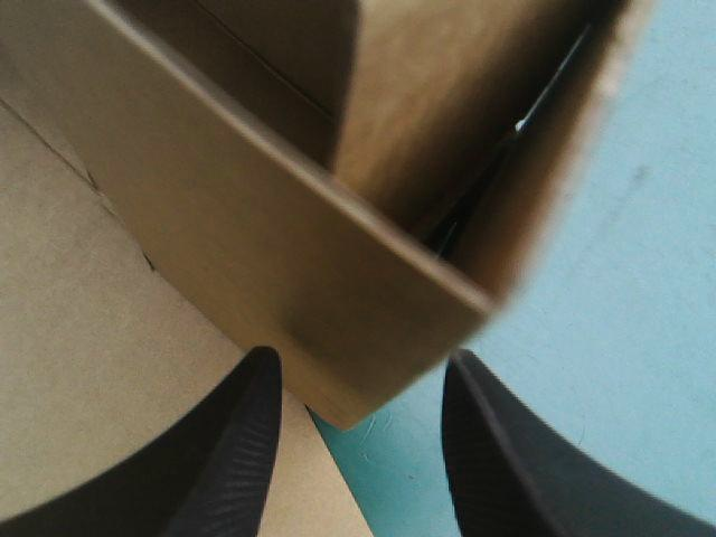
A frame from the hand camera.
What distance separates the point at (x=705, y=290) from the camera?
244 mm
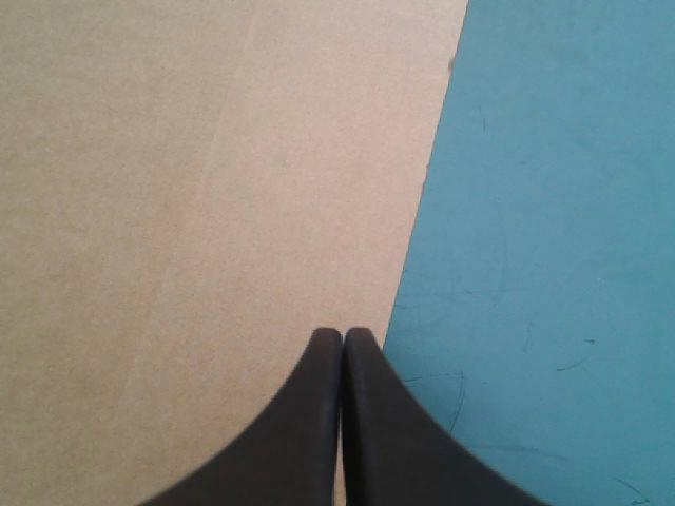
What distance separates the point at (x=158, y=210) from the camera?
236 mm
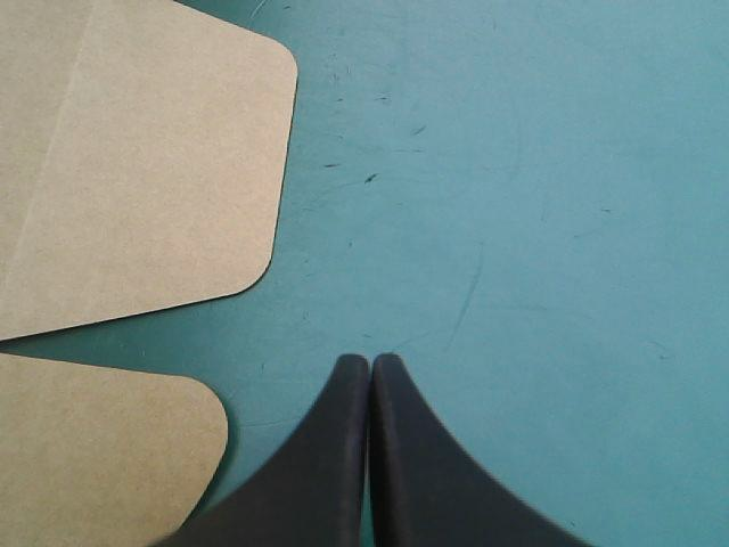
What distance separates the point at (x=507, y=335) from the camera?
217 mm
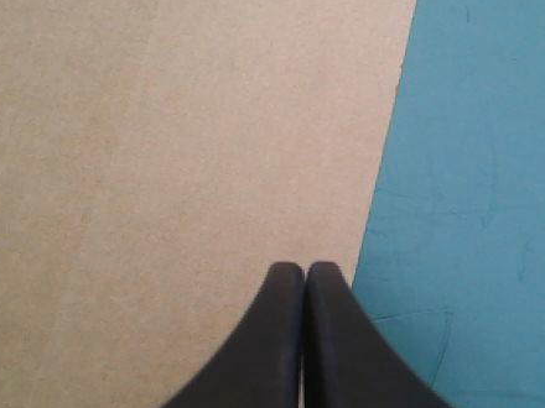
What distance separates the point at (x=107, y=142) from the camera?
236 mm
